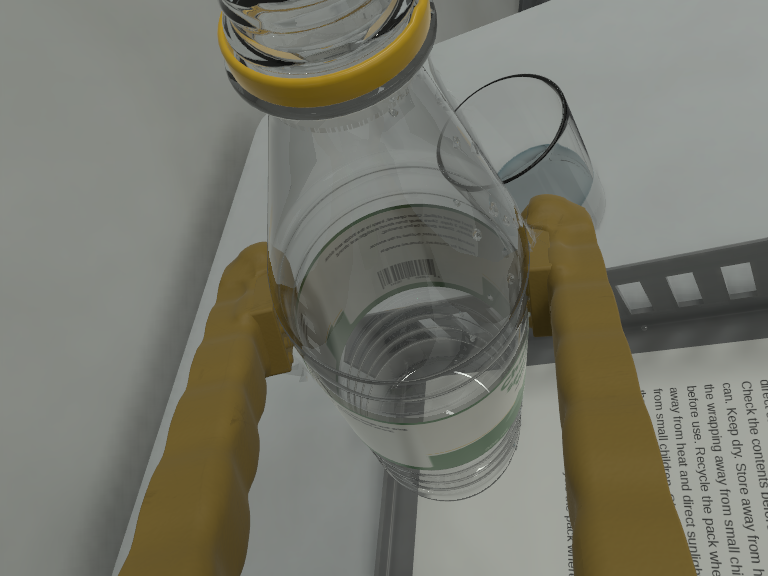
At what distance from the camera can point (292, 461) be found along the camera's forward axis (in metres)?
0.45

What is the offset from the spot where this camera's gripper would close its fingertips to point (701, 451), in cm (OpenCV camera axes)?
(14.9, 8.7, 12.4)

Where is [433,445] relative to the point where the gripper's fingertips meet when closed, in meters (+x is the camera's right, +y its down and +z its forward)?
(0.007, 0.049, -0.011)

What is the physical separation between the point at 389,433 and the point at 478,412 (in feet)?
0.08

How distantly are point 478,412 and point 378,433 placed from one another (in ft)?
0.09

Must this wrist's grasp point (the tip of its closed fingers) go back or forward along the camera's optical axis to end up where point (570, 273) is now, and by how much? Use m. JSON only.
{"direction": "back", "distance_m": 0.043}

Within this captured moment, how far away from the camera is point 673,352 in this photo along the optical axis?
32.5cm

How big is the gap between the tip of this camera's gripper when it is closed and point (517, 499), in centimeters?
21.6

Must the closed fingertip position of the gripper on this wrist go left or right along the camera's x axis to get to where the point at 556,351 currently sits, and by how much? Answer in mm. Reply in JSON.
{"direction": "right", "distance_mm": 27}

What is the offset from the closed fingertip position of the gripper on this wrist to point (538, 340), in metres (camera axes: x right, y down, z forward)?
(0.089, 0.039, 0.198)

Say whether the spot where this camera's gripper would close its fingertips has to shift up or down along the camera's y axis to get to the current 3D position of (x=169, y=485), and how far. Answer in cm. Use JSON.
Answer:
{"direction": "down", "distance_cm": 3.7}

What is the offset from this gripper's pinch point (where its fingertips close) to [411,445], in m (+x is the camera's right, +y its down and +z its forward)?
(0.001, 0.049, -0.011)

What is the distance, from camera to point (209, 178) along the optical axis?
67.3 centimetres

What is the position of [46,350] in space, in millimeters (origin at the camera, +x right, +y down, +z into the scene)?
(-283, 52, 510)

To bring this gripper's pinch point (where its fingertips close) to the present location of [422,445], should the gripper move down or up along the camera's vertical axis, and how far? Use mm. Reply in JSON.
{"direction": "down", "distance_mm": 49}

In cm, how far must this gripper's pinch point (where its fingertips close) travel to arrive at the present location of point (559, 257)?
5.0

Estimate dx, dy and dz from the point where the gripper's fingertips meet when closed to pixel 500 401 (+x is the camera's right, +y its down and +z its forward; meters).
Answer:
(0.024, 0.037, -0.015)

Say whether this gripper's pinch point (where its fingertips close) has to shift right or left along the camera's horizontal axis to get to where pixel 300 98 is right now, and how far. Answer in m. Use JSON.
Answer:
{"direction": "left", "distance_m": 0.017}

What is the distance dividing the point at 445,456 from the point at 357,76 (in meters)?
0.12

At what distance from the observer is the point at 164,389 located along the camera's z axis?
599 mm
